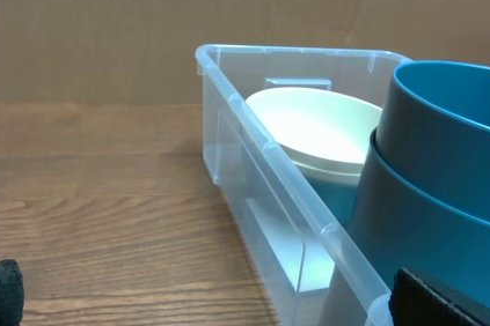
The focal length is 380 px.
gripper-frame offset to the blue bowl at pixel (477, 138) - Right: 88 mm, up: 21 mm and forward: 40 mm.
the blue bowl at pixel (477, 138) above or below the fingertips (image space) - Above.
